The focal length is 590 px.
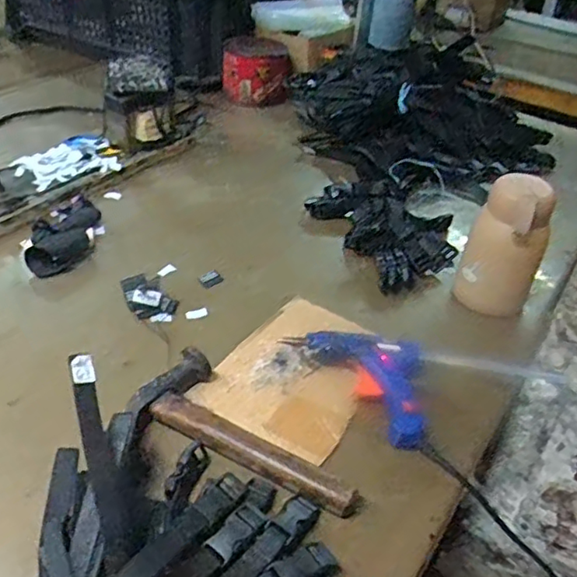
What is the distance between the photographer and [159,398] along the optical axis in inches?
18.55

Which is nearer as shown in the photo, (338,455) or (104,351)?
(338,455)

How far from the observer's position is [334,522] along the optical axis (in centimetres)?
42.1

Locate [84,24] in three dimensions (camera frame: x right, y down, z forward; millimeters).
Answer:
(-380, -492, 1107)

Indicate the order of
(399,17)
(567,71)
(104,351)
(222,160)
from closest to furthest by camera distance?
(104,351) < (222,160) < (399,17) < (567,71)

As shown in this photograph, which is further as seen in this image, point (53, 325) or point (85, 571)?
point (53, 325)

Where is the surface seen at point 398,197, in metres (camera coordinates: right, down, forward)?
(0.136, -0.113, 0.726)

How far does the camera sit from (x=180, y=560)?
0.363 m

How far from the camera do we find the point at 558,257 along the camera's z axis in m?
0.722

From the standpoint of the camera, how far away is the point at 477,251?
1.968ft

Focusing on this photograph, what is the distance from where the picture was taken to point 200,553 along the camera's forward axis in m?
0.373

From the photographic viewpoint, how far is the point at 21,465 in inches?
17.15

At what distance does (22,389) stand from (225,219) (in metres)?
0.329

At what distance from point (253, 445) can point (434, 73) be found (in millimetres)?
715

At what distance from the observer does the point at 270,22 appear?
1049 mm

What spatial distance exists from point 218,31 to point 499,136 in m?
0.492

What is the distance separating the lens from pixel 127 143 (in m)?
0.783

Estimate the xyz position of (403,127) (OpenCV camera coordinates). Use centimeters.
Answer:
(17.7, -24.7, 90.3)

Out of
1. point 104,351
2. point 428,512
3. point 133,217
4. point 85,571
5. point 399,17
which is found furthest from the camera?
point 399,17

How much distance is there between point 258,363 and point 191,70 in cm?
62.6

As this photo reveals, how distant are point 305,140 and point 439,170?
22.8 cm

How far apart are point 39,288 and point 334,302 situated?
0.302m

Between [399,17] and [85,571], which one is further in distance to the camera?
[399,17]
